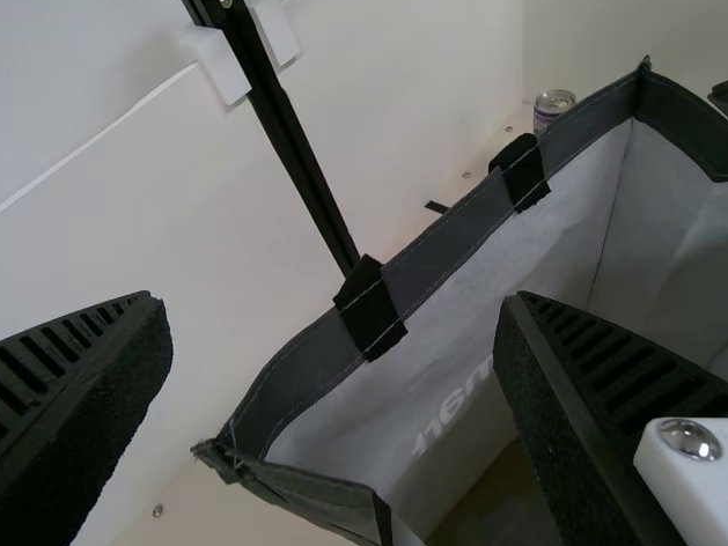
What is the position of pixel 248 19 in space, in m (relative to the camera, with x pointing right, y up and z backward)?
(-0.108, 0.238, -0.415)

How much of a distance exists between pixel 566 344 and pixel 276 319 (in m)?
0.56

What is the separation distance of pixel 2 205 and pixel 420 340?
13.71 inches

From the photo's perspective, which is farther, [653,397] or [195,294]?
[195,294]

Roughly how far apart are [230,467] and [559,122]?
223mm

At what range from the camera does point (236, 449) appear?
177 millimetres

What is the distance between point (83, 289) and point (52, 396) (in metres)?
0.40

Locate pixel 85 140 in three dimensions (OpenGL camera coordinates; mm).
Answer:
(-235, 112, -375)

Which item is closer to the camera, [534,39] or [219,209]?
[219,209]

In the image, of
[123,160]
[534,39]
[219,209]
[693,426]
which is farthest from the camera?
[534,39]

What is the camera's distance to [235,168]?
48.5 centimetres

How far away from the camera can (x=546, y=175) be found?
0.791 feet

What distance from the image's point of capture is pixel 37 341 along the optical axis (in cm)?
8.7

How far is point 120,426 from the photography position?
9.0cm

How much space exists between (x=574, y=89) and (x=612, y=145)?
23.50 inches

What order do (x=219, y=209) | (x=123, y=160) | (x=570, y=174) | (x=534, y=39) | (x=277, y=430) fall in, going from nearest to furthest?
(x=277, y=430)
(x=570, y=174)
(x=123, y=160)
(x=219, y=209)
(x=534, y=39)

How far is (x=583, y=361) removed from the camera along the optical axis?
0.283ft

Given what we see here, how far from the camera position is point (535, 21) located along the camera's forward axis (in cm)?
73.0

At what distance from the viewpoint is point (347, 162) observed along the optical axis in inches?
23.50

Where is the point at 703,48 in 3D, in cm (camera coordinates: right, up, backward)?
(46.2, 30.6, -60.3)

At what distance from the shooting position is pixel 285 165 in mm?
528

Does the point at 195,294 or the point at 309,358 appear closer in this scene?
the point at 309,358

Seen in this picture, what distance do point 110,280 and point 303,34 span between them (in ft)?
1.05
